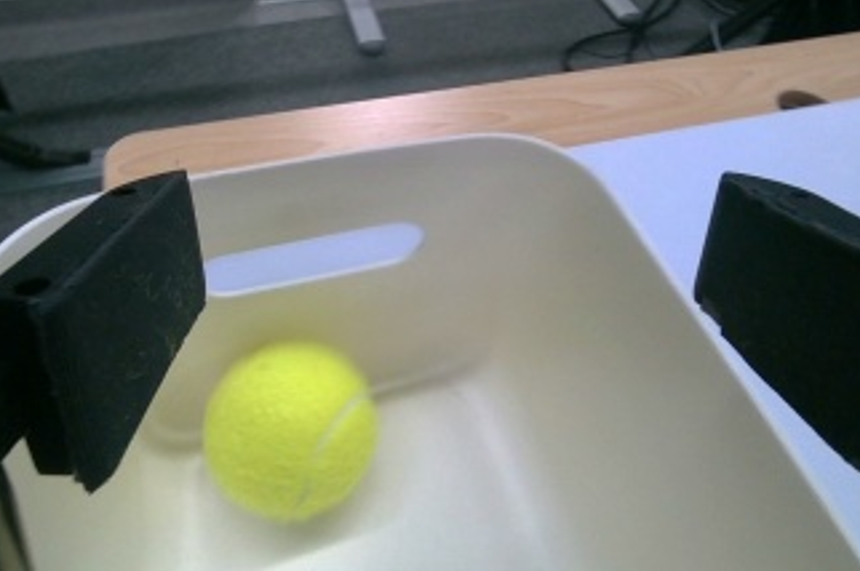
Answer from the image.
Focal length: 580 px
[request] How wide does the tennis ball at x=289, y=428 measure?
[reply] about 6.6 centimetres
